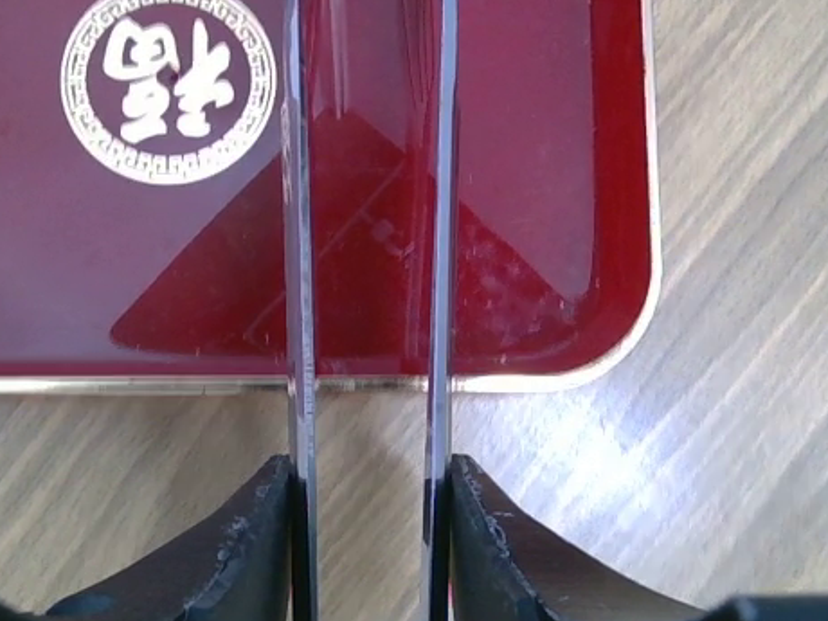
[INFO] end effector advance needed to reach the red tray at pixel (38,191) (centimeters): 7.2
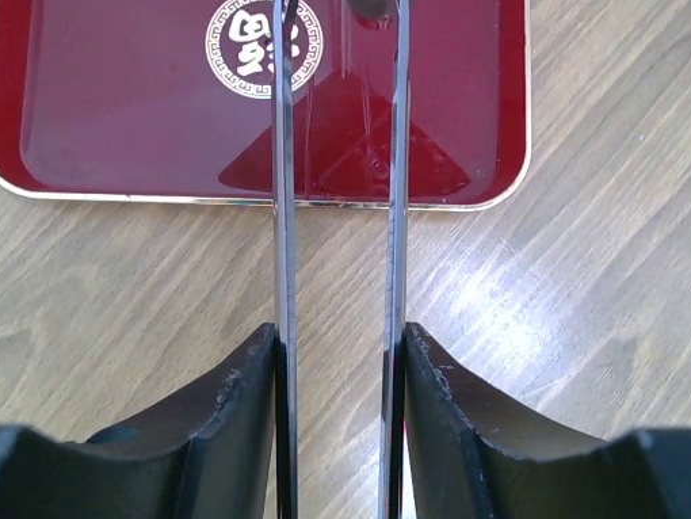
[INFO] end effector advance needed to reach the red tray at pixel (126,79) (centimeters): 14.8
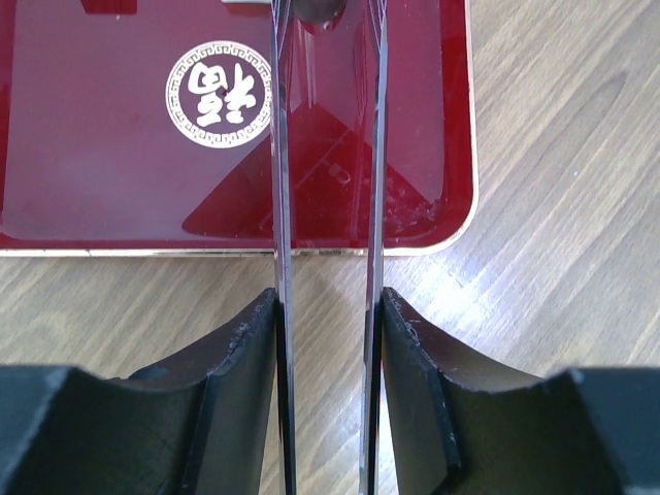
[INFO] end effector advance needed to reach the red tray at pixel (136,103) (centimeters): 10.1
